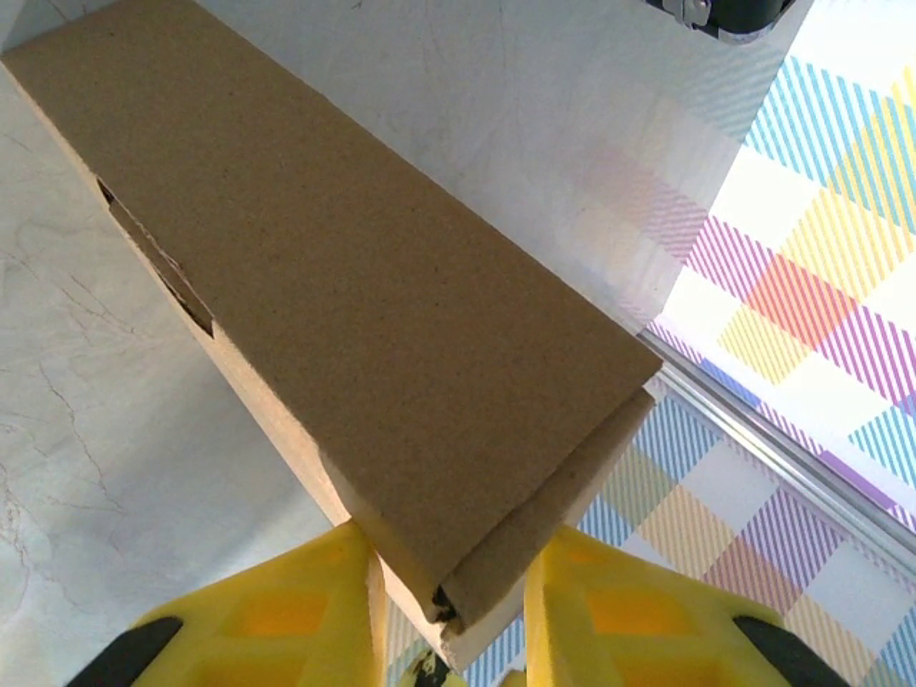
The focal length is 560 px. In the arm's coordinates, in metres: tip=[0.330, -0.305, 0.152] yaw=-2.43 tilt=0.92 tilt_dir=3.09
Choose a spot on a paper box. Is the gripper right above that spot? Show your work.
Paper box: pixel (358, 301)
Spot straight below the gripper: (92, 163)
Gap right in the picture ~ 0.012 m
Gap up in the picture ~ 0.026 m, ignoring height (the point only appears below the landing spot because of the viewpoint)
Picture right, in the arm's axes = (cos(yaw), sin(yaw)) = (cos(-2.43), sin(-2.43)) = (-0.757, -0.653)
Picture up, in the arm's axes = (-sin(yaw), cos(yaw)) = (0.653, -0.757)
Move = gap right * picture right + gap up * picture up = 0.012 * (-0.757, -0.653) + 0.026 * (0.653, -0.757) = (0.008, -0.028) m
Goal = tip + move = (0.330, -0.305) + (0.008, -0.028) = (0.338, -0.333) m
Distance to move = sqrt(0.008**2 + (-0.028)**2) = 0.029 m
Lined up (within 0.02 m)? 0.029 >= 0.02, so no
